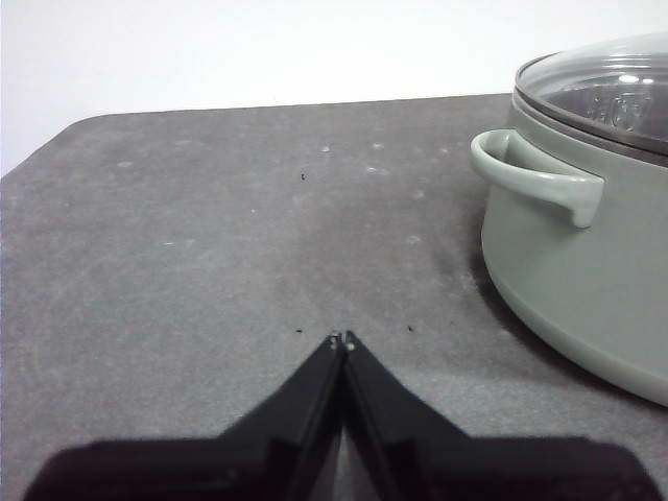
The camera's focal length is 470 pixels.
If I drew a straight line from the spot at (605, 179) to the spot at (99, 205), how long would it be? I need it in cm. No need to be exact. Around 46 cm.
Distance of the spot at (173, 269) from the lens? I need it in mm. It's 382 mm away.
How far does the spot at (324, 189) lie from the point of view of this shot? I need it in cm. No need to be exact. 50 cm or so.
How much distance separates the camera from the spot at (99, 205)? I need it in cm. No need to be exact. Maybe 49 cm.
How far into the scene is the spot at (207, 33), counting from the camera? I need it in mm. Somewhere near 707 mm.
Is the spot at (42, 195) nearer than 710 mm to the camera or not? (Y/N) Y
